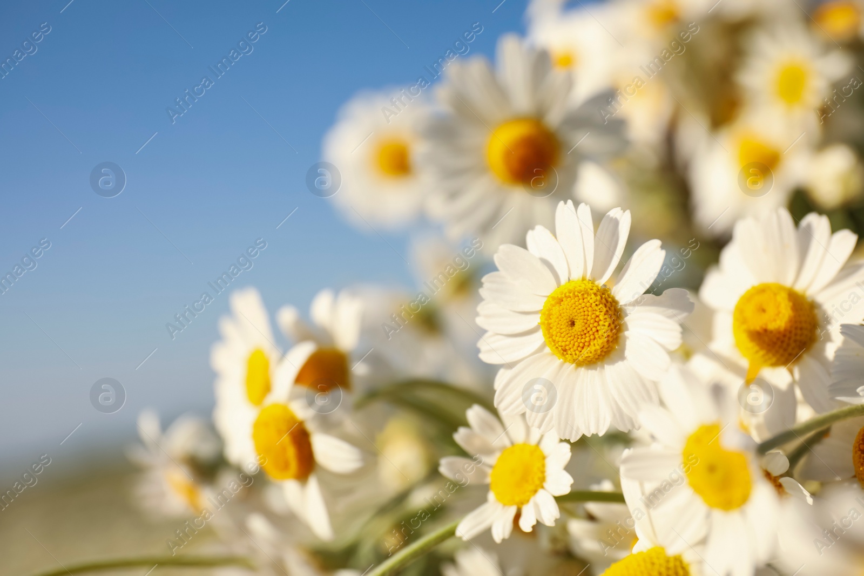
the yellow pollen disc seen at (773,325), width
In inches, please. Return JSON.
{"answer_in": 0.5}
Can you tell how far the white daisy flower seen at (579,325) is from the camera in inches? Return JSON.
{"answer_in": 4.6}
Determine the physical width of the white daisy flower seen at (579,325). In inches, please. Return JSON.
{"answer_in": 1.3}
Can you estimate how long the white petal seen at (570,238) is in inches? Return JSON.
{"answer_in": 0.4}
